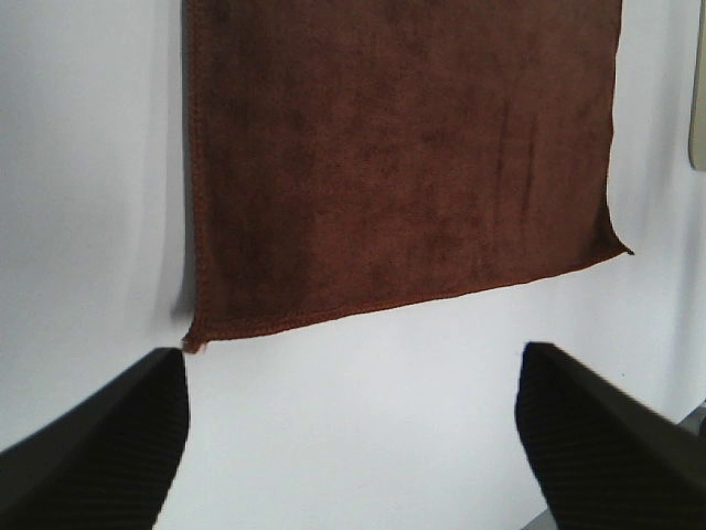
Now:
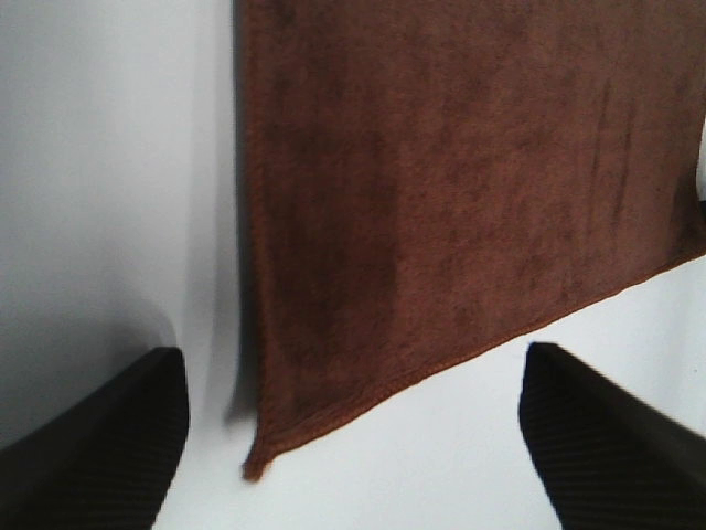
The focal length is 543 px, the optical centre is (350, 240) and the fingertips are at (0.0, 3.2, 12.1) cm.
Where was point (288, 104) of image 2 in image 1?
[223, 79]
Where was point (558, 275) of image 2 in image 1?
[468, 254]
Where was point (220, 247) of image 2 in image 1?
[168, 183]
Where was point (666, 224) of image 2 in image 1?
[577, 229]
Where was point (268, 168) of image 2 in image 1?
[207, 123]
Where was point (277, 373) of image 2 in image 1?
[214, 281]
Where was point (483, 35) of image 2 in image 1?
[387, 49]
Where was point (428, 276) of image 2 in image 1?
[345, 232]
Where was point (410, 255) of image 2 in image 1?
[328, 212]
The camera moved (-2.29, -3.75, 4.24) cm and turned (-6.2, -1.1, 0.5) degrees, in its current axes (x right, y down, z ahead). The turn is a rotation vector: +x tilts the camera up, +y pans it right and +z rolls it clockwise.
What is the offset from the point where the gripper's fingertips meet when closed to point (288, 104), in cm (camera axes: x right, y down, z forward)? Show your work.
Same point in image 1: (223, 79)
Lens distortion: small
Without the rotation = (223, 79) rotated by (6.2, 1.1, -0.5) degrees = (228, 15)
Parallax in y = 15 − 104 = -89 px
Pixels from centre = 15 − 240 = -225 px
Depth = (focal length × move down − pixels from centre × move ahead) / parallax = (543 × (-3.75) − (-225) × 4.24) / (-89) = (-2036.25 − (-954)) / (-89) = -1082.25 / (-89) = 12.2 cm
Right of the camera = (x − centre x) × depth / focal length = (288 − 350) × 12.2 / 543 = -1.4 cm
Down from the camera = (y − centre y) × depth / focal length = (104 − 240) × 12.2 / 543 = -3.1 cm
From the fingertips = (right, down, depth) − fingertips = (-1.4, -3.1, 12.2) − (0.0, 3.2, 12.1) = (-1.4, -6.3, 0.1) cm
Between the fingers? no
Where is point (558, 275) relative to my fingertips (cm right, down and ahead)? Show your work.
Same point in image 1: (468, 254)
Lens distortion: small
Without the rotation = (468, 254) rotated by (6.2, 1.1, -0.5) degrees = (479, 194)
Parallax in y = 194 − 275 = -81 px
Pixels from centre = 194 − 240 = -46 px
Depth = (focal length × move down − pixels from centre × move ahead) / parallax = (543 × (-3.75) − (-46) × 4.24) / (-81) = (-2036.25 − (-195.04)) / (-81) = -1841.21 / (-81) = 22.7 cm
Right of the camera = (x − centre x) × depth / focal length = (558 − 350) × 22.7 / 543 = 8.7 cm
Down from the camera = (y − centre y) × depth / focal length = (275 − 240) × 22.7 / 543 = 1.5 cm
From the fingertips = (right, down, depth) − fingertips = (8.7, 1.5, 22.7) − (0.0, 3.2, 12.1) = (8.7, -1.7, 10.6) cm
Between the fingers? no
